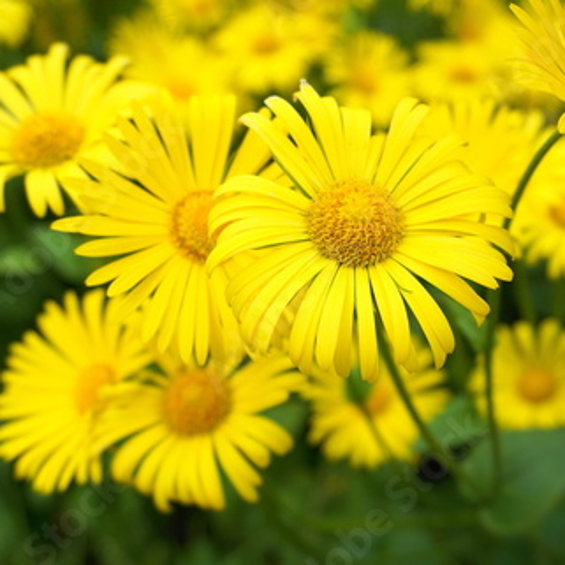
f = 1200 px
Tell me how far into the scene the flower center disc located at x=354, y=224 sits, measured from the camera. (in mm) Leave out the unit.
230
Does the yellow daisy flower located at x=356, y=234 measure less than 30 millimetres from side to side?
No
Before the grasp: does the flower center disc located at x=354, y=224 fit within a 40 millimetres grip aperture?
Yes
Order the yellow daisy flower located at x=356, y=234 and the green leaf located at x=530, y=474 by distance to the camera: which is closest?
yellow daisy flower
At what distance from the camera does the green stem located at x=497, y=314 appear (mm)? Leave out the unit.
249
